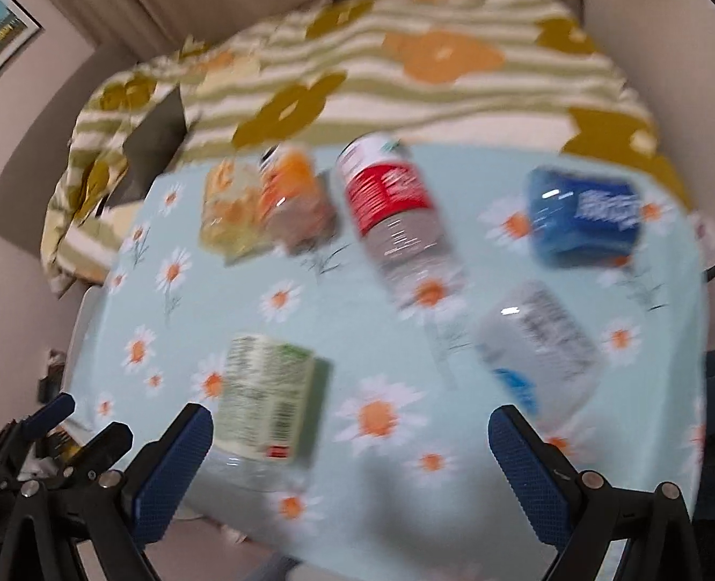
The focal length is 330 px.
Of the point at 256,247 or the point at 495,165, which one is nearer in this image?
the point at 495,165

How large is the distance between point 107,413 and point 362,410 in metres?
0.33

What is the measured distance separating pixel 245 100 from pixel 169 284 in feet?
2.31

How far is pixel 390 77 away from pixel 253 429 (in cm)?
71.2

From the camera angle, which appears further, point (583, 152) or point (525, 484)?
point (583, 152)

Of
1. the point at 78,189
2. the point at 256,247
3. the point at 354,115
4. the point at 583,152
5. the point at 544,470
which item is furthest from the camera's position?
the point at 78,189

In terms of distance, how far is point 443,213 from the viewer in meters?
0.27

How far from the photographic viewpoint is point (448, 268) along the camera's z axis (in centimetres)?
25.4

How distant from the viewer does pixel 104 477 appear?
57 millimetres

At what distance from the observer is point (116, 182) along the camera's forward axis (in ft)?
2.80

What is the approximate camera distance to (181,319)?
314mm

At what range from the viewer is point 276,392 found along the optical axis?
0.20 metres

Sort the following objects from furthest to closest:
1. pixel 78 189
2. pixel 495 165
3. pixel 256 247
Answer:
pixel 78 189, pixel 256 247, pixel 495 165

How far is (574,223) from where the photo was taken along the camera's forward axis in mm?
187

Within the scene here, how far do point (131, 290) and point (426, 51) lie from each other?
0.80 metres

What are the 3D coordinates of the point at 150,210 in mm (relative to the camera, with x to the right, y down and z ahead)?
(-305, -125, 410)

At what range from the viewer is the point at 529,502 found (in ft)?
0.24

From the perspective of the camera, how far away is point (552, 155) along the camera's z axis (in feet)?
0.87

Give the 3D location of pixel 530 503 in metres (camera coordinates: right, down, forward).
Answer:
(0.052, 0.061, 0.072)

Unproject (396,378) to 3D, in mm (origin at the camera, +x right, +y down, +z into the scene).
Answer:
(29, 64, 234)

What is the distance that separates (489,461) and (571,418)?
6.8 cm

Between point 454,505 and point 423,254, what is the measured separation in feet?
0.63

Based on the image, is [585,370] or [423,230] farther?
[423,230]
